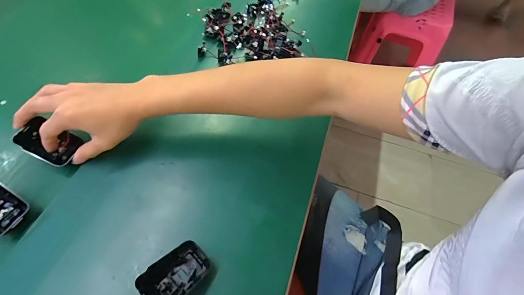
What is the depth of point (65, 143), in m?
0.345
